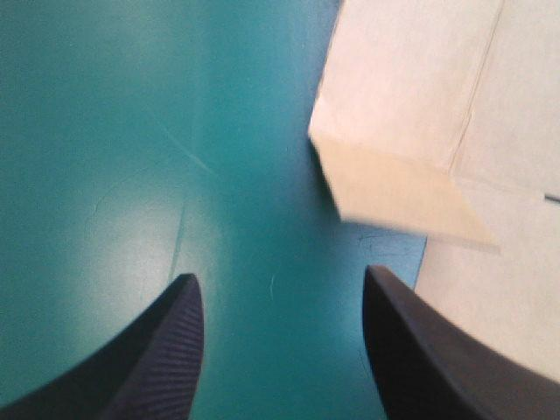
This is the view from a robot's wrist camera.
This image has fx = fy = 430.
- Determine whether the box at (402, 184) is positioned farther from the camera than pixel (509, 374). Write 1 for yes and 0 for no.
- 1
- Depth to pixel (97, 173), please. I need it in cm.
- Roughly 31cm.
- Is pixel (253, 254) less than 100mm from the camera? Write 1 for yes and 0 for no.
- 0
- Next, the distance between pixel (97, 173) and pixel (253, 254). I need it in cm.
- That's roughly 13cm.
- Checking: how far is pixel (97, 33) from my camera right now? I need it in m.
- Around 0.32m.
